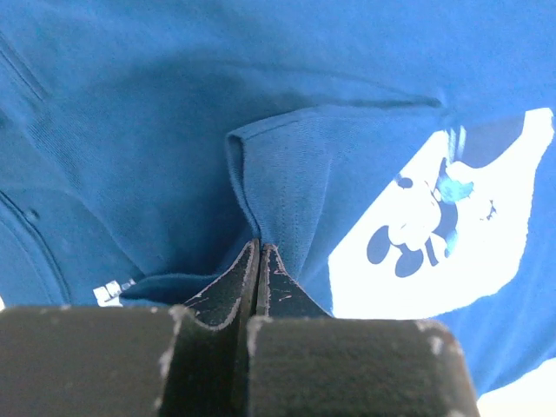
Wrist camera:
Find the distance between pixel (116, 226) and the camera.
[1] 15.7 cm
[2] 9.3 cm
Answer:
[1] 15.7 cm
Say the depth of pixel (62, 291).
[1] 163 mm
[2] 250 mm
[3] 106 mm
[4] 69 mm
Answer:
[1] 163 mm
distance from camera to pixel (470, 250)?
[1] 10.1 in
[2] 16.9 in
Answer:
[1] 10.1 in
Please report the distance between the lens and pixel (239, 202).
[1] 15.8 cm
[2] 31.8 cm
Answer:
[1] 15.8 cm
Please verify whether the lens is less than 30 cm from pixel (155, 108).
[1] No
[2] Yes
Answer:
[2] Yes
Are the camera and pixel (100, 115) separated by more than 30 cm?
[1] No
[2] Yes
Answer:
[1] No
